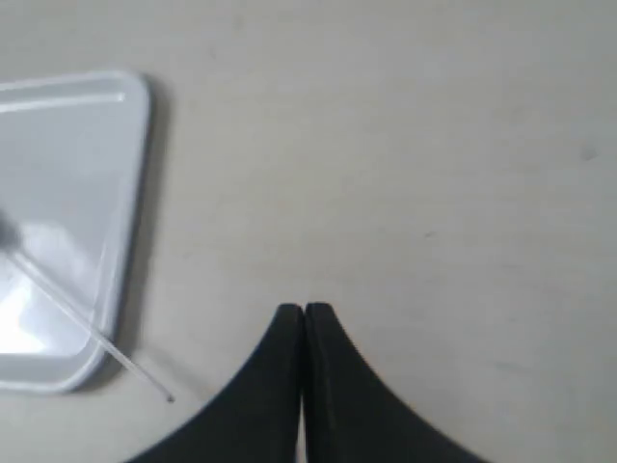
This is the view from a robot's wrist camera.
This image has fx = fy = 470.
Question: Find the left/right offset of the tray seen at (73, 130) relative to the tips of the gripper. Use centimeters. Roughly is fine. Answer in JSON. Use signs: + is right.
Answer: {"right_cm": -14}

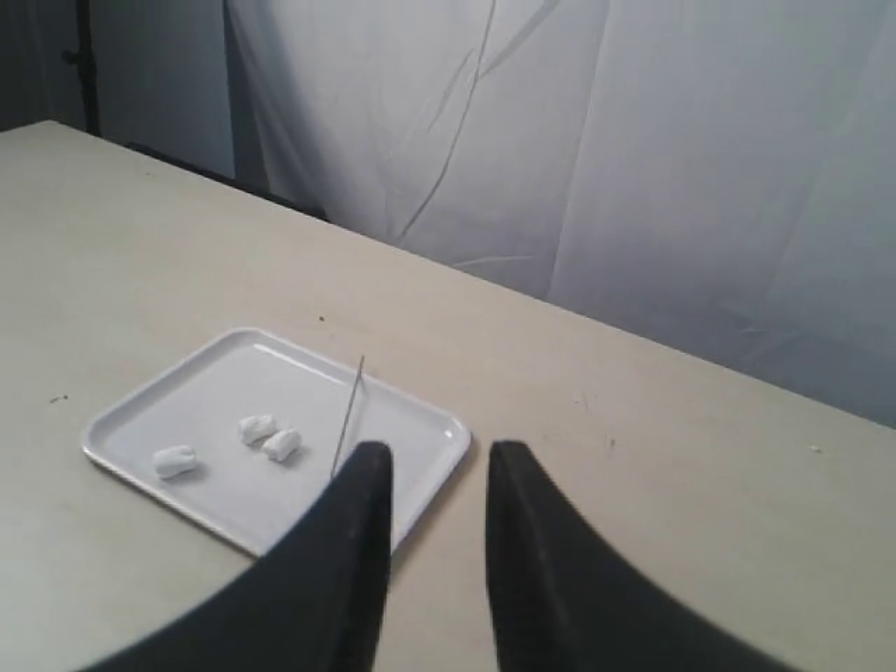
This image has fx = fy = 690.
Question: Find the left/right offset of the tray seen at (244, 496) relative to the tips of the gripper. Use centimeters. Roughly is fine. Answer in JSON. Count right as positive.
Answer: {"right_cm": -14}

